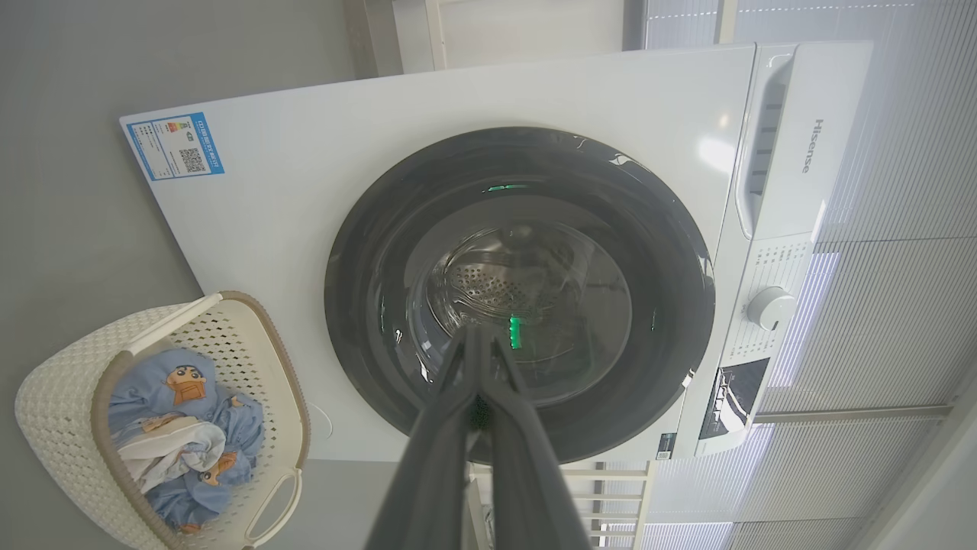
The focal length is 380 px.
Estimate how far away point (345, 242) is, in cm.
43.7
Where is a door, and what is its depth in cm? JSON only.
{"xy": [366, 305], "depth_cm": 48.0}
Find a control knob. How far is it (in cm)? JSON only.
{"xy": [770, 308], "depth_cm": 47.0}
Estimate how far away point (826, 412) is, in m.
1.857
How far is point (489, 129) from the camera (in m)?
0.374
